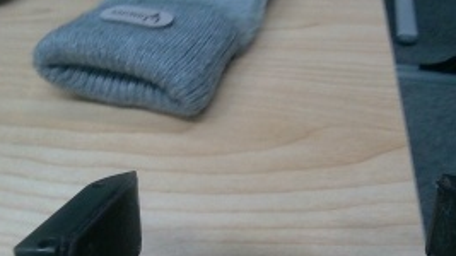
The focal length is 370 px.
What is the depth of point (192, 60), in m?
0.166
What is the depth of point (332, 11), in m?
0.245
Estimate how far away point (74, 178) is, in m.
0.155
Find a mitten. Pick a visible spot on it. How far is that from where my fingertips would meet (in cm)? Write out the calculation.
Where the fingertips would meet: at (276, 198), depth ≈ 11.2 cm
Mitten: at (142, 53), depth ≈ 16.2 cm
Forward = object depth − fingertip depth = 16.2 − 11.2 = 5.0 cm
Right of the fingertips ≈ -5.5 cm
Down from the fingertips ≈ -6.1 cm
Distance = √(forward² + right² + down²) = √(5.0² + (-5.5)² + (-6.1)²) = 9.6 cm
